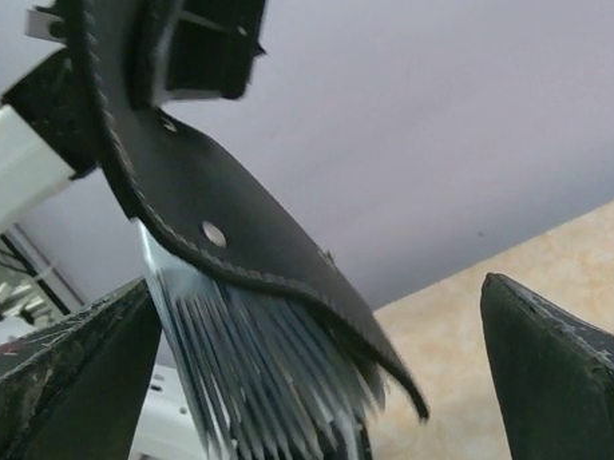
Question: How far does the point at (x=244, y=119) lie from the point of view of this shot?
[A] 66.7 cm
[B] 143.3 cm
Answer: A

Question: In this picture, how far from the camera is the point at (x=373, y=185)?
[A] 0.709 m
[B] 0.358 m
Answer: A

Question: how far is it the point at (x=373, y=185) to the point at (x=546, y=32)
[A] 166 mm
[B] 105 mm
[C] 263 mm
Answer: C

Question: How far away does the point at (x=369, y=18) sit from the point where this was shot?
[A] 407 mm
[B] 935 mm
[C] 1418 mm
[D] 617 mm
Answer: D

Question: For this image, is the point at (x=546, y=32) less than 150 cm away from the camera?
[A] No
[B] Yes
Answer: B

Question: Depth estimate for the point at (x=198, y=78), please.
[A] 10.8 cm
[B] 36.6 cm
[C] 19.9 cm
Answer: C

